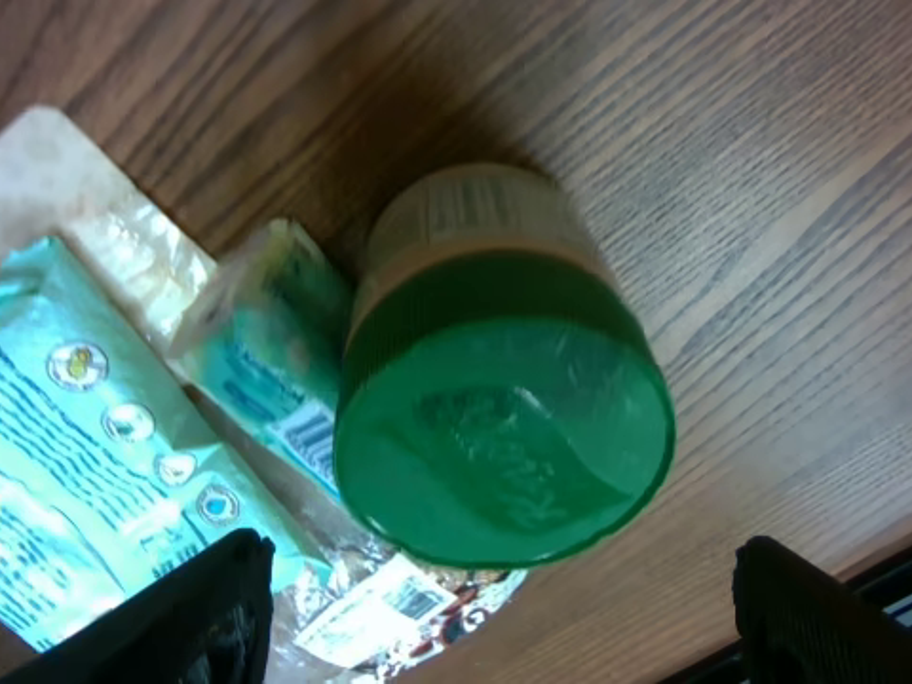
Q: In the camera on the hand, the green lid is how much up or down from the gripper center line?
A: Target offset 9 mm up.
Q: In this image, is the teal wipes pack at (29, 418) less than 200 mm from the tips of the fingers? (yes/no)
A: Yes
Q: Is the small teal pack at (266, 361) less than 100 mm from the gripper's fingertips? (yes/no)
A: Yes
